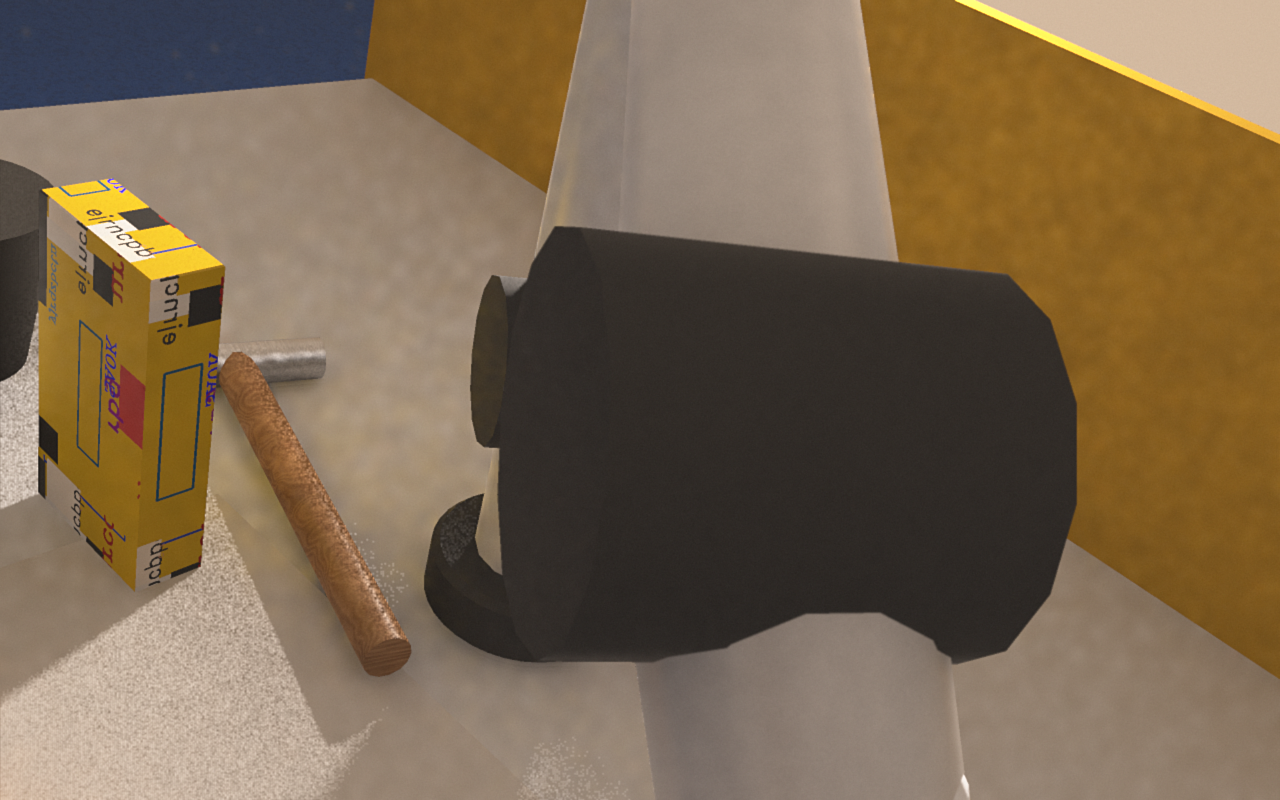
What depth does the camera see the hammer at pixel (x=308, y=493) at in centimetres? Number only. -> 74.4
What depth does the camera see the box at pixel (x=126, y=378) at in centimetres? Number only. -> 63.3
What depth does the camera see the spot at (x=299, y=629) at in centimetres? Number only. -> 69.2
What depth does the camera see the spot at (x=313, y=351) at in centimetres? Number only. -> 86.7
